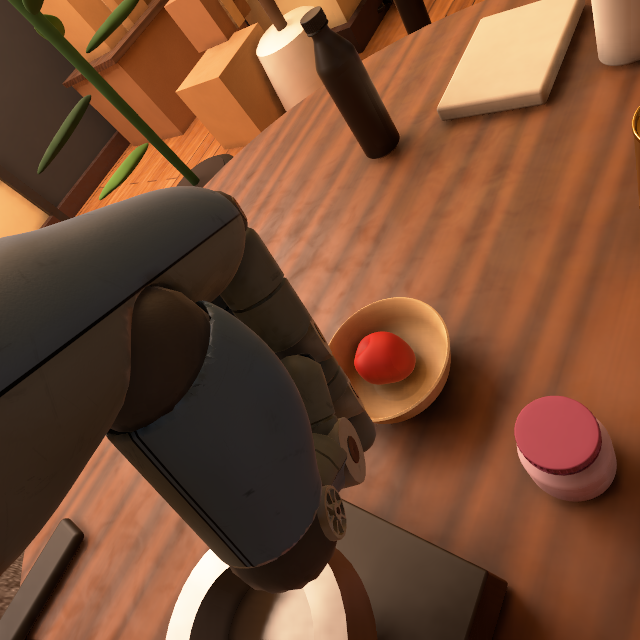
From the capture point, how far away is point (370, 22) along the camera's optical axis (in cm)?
260.6

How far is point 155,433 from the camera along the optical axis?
11.2 centimetres

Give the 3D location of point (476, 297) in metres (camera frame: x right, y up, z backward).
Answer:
(0.146, 0.021, -0.440)

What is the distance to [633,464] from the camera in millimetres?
308

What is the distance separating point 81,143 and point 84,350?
4.385 m

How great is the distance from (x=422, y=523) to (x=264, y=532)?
26.5cm

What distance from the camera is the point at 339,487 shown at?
0.189 meters

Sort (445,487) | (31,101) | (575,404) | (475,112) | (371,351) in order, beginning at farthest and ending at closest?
(31,101), (475,112), (371,351), (445,487), (575,404)

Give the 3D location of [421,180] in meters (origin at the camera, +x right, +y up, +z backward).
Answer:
(0.123, 0.169, -0.569)

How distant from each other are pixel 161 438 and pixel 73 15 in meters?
3.776

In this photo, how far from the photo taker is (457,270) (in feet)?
1.537

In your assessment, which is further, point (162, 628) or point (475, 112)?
point (475, 112)

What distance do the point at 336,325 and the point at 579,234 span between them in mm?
248

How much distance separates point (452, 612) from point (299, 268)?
1.376 ft

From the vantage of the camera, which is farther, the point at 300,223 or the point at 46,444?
the point at 300,223

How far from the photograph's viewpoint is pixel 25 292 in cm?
8.7

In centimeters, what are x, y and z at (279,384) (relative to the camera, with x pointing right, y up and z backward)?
(-1.1, -1.8, -12.9)

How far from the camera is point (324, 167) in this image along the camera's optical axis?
2.300 ft

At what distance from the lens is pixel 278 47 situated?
2265 mm

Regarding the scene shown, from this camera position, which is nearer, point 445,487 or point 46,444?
point 46,444

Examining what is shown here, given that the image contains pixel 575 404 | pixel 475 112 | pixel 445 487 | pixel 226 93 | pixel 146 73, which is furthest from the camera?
pixel 146 73

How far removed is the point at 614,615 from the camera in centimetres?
27.5

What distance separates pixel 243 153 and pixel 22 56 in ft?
11.884
